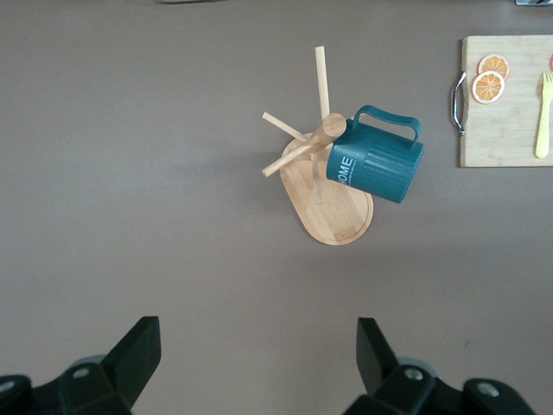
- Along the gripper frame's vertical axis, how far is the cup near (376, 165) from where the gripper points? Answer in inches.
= 4 up
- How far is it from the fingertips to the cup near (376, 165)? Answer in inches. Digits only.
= 10
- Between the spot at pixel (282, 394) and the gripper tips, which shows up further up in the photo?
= the gripper tips
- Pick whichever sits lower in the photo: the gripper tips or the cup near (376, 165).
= the gripper tips
